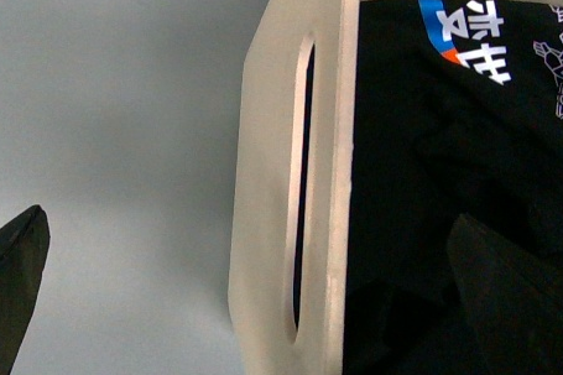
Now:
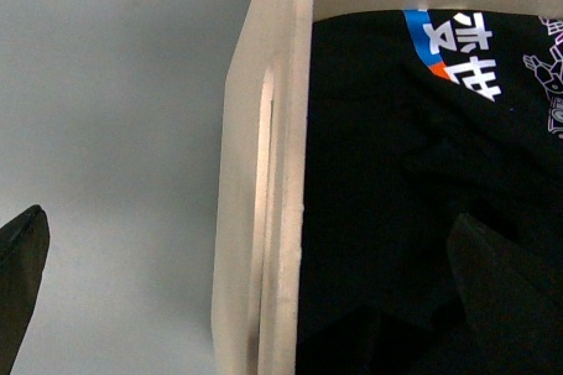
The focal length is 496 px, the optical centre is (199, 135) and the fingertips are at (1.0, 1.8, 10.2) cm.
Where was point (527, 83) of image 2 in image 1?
[537, 69]
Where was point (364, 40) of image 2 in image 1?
[380, 26]
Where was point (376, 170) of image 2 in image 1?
[391, 152]
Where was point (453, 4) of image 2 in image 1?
out of view
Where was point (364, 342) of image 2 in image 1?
[377, 315]
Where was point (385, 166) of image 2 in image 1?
[399, 149]
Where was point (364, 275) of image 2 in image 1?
[378, 253]
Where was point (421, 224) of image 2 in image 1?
[433, 205]
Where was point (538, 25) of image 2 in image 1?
[549, 12]
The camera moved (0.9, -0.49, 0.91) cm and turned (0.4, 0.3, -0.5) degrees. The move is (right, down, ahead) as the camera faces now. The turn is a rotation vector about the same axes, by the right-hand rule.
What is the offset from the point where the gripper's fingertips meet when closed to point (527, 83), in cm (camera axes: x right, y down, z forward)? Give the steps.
Same point in image 1: (537, 69)
Lens distortion: small
Without the rotation = (537, 69) rotated by (-0.4, -0.3, 0.5) degrees = (533, 76)
Parallax in y = 76 - 83 = -7 px, too small to triangulate
Depth by eye ≈ 26.3 cm
Right of the camera ≈ 17.6 cm
Down from the camera ≈ -2.8 cm
Offset = (right, down, depth) - fingertips = (17.6, -2.8, 26.3) - (1.0, 1.8, 10.2) = (16.6, -4.6, 16.1) cm
Between the fingers? no
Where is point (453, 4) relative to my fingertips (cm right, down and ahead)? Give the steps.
Same point in image 1: out of view, so can't triangulate
Depth by eye ≈ 25.7 cm
Right of the camera ≈ 13.3 cm
Down from the camera ≈ -6.9 cm
Offset = (right, down, depth) - fingertips = (13.3, -6.9, 25.7) - (1.0, 1.8, 10.2) = (12.3, -8.7, 15.5) cm
Between the fingers? no
